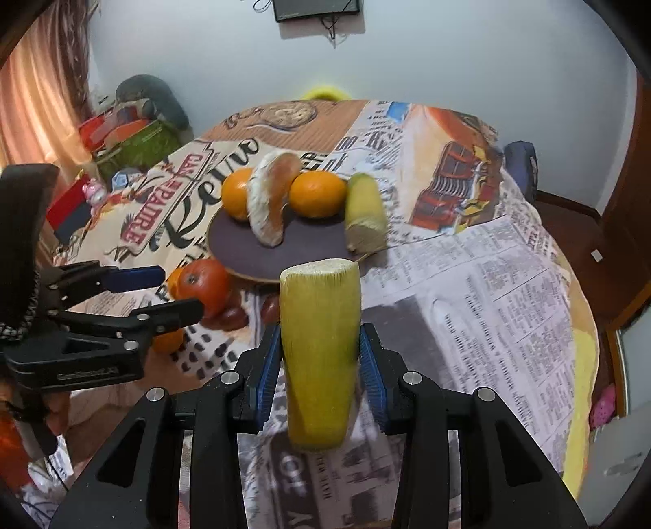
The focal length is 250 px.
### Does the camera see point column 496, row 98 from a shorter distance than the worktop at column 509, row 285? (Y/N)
N

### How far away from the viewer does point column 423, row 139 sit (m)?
Its depth is about 0.368 m.

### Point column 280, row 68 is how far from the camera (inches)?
38.6 in from the camera.

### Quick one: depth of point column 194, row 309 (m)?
About 0.150 m.

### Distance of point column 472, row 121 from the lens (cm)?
It's 41.5 cm away.

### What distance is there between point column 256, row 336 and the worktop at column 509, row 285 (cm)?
Somewhere around 23.7 cm.

